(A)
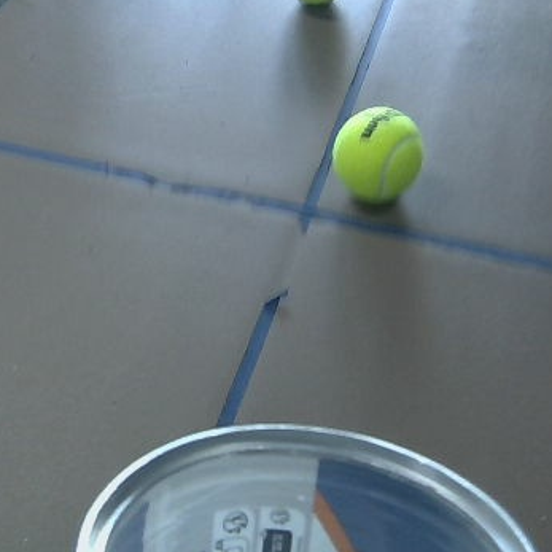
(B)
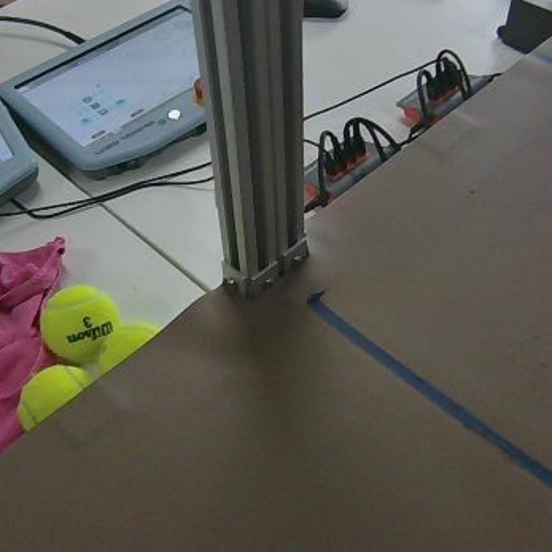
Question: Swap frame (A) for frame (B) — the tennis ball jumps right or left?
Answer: left

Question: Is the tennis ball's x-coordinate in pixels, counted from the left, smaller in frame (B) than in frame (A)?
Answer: yes

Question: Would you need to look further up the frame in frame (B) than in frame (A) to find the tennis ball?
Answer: no

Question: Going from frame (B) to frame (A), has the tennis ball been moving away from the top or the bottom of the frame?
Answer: the bottom

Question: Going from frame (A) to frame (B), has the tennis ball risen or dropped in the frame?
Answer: dropped

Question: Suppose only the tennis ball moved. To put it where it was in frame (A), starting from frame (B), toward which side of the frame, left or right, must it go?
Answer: right

